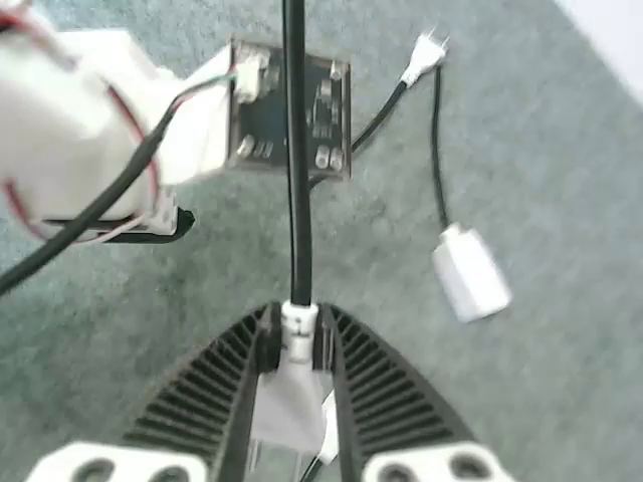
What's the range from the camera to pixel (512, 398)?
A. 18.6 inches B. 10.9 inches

B. 10.9 inches

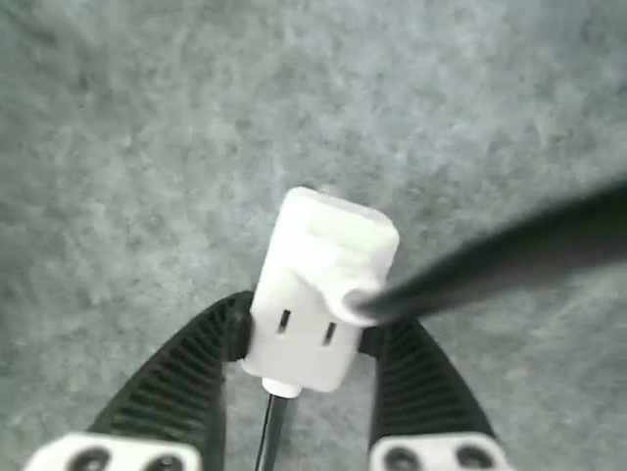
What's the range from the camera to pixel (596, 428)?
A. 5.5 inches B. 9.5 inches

A. 5.5 inches

